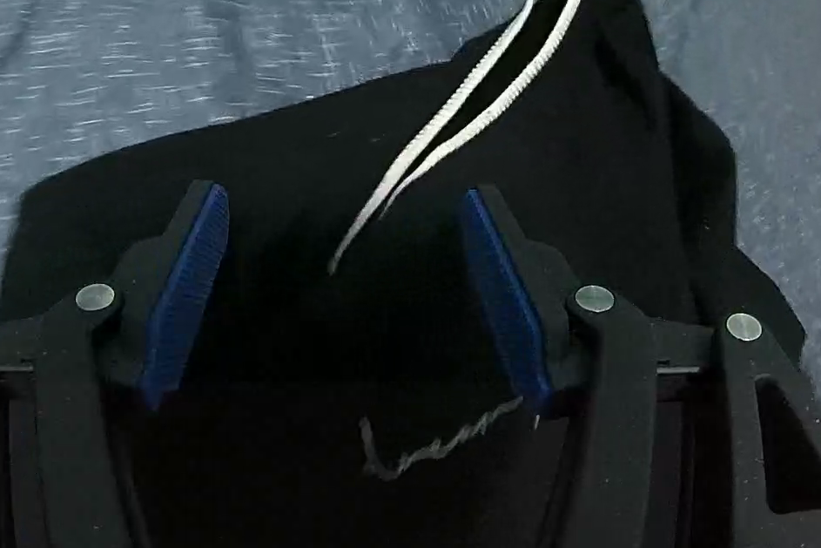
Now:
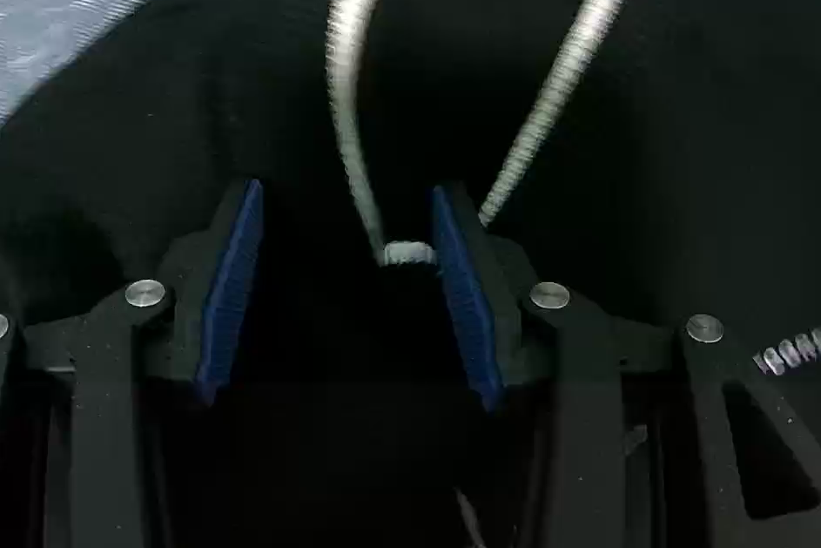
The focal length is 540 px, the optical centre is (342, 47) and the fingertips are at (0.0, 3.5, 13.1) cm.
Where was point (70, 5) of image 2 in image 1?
[106, 76]
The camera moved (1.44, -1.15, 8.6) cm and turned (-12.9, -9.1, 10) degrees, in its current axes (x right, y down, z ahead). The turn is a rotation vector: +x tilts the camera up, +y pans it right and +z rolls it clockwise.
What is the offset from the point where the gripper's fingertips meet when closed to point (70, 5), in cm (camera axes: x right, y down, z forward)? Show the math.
In image 1: (106, 76)
Lens distortion: large, but it mostly cancels out here
Corrected for the turn = (106, 76) rotated by (12.9, 9.1, -10) degrees = (199, -13)
Shift in x = 199 - 70 = 129 px
Pixels from centre = 199 - 342 = -143 px
Depth = (focal length · move right - pixels from centre · move ahead) / shift = (540 · 1.44 - (-143) · 8.6) / 129 = (777.6 - (-1229.8)) / 129 = 2007.4 / 129 = 15.6 cm
Right of the camera ≈ -8.7 cm
Down from the camera ≈ -1.3 cm
From the fingertips = (right, down, depth) - fingertips = (-8.7, -1.3, 15.6) - (0.0, 3.5, 13.1) = (-8.7, -4.8, 2.5) cm
Between the fingers? no
